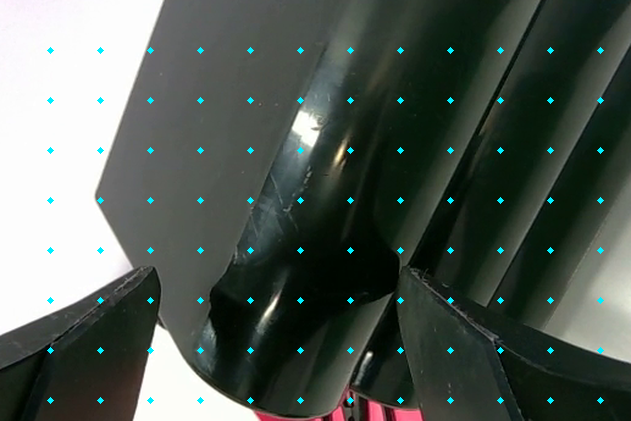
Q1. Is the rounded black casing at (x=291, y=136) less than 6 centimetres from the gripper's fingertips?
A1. yep

